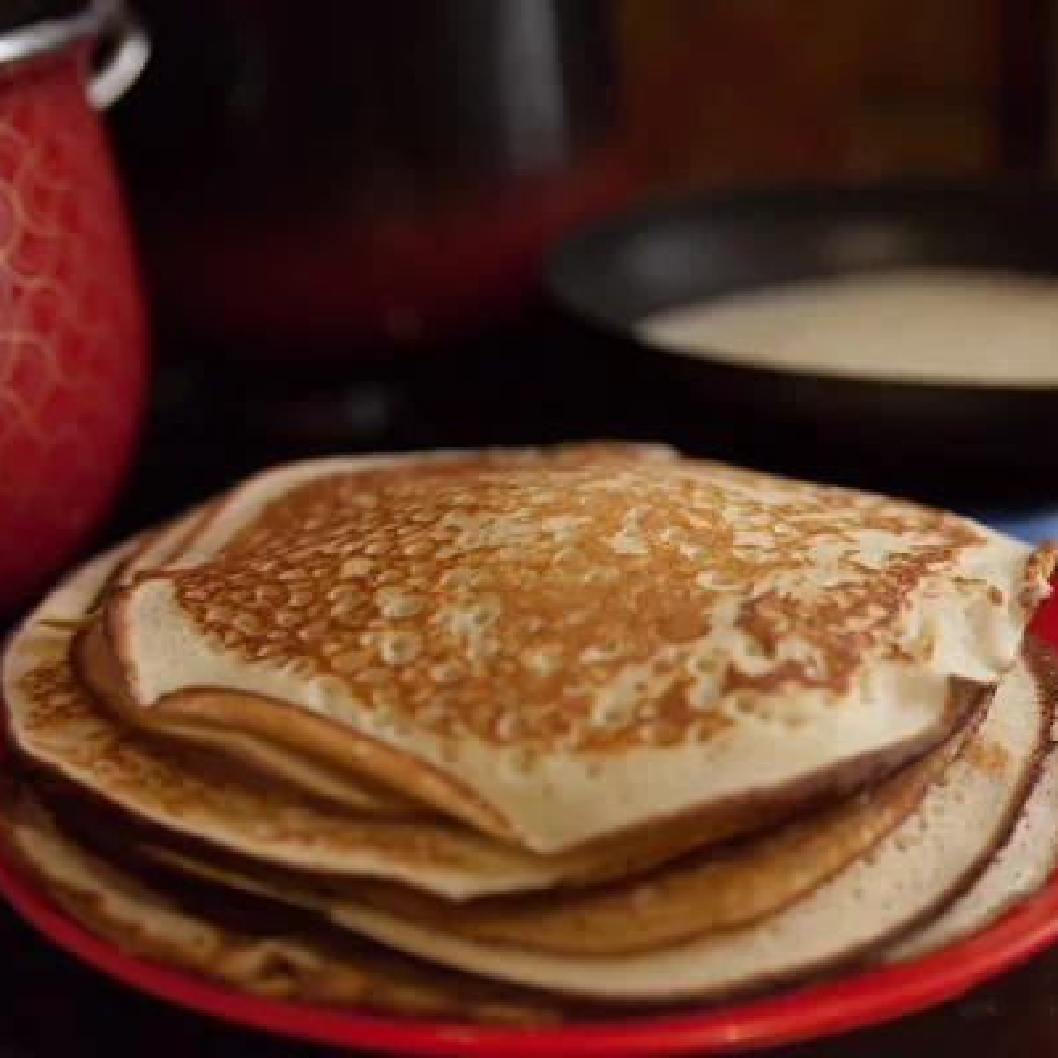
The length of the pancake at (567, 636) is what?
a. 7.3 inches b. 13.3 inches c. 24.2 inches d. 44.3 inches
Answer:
a. 7.3 inches
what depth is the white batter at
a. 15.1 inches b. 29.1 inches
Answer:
b. 29.1 inches
